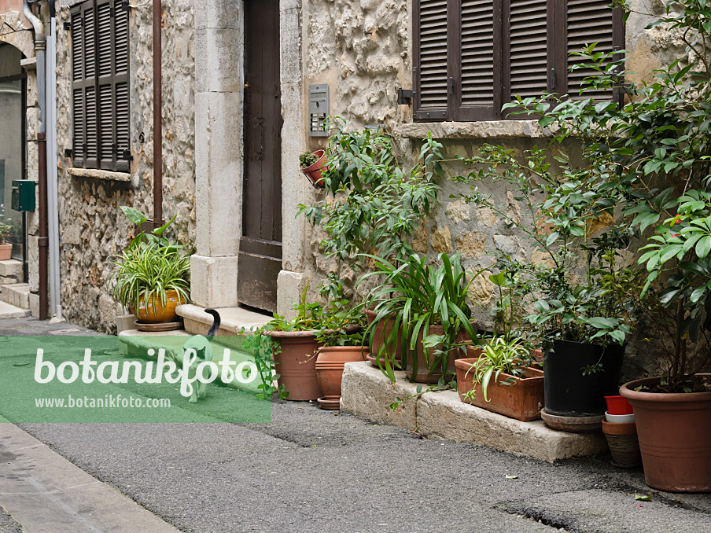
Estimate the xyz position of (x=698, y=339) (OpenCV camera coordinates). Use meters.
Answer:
(1.41, 0.30, 3.89)

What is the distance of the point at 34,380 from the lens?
6.62m

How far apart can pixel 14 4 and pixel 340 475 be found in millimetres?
8841

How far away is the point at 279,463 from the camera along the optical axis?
430 centimetres

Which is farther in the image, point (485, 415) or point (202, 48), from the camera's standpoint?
point (202, 48)

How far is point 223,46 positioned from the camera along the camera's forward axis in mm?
7372

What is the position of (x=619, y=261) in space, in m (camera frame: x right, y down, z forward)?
(1.20, -0.02, 4.32)

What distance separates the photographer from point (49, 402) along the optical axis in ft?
19.2

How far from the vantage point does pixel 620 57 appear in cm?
426

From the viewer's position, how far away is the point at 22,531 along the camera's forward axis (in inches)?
138

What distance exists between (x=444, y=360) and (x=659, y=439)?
136 centimetres

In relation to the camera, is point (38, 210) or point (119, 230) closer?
point (119, 230)

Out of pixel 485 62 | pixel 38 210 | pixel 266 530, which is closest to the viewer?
pixel 266 530

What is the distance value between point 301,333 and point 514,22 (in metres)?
2.18

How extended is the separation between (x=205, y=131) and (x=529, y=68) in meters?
3.43

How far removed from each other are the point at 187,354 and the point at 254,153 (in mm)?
1904

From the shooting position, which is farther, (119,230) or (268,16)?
(119,230)

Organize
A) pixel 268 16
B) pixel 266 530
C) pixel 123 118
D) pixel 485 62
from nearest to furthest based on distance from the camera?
1. pixel 266 530
2. pixel 485 62
3. pixel 268 16
4. pixel 123 118

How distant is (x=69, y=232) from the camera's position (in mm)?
10380

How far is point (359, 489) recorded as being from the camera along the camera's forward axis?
3.88m

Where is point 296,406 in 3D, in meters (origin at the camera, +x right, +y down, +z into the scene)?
(-0.35, 0.83, 5.58)

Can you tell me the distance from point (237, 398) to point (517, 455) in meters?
2.18

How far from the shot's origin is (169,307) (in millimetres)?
7850
